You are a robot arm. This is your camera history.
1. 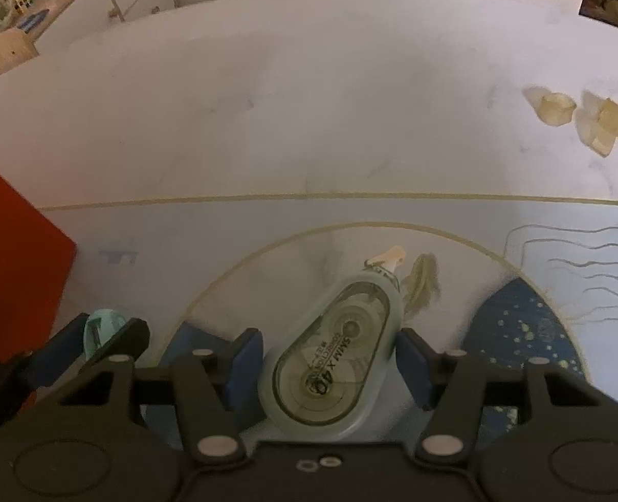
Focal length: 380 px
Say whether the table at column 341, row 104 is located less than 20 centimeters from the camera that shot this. No
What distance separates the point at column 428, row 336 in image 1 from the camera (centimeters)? 18.7
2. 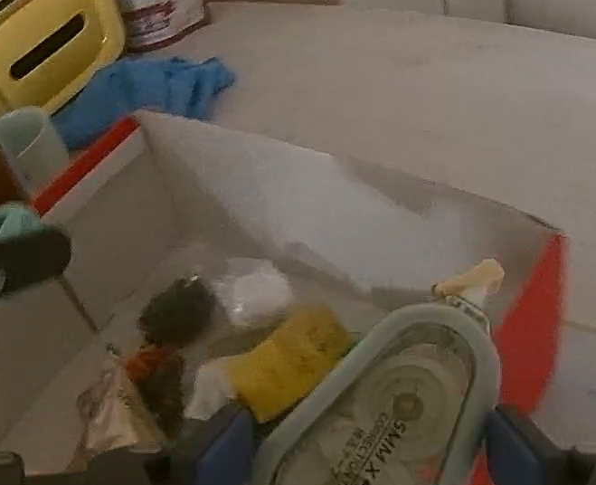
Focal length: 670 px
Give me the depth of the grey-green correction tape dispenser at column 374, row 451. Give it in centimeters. 14.0
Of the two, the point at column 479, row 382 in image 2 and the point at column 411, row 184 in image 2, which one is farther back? point at column 411, row 184 in image 2
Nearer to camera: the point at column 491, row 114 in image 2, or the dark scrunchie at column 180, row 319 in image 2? dark scrunchie at column 180, row 319 in image 2
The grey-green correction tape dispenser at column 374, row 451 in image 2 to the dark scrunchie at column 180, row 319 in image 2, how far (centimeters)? 28.3
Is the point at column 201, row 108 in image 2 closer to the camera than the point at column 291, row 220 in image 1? No
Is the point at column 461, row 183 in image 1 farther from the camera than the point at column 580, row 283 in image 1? Yes
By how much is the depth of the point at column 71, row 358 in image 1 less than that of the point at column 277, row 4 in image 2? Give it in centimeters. 58.1
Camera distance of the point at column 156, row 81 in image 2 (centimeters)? 57.9
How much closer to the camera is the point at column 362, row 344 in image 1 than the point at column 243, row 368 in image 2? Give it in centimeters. 17.6
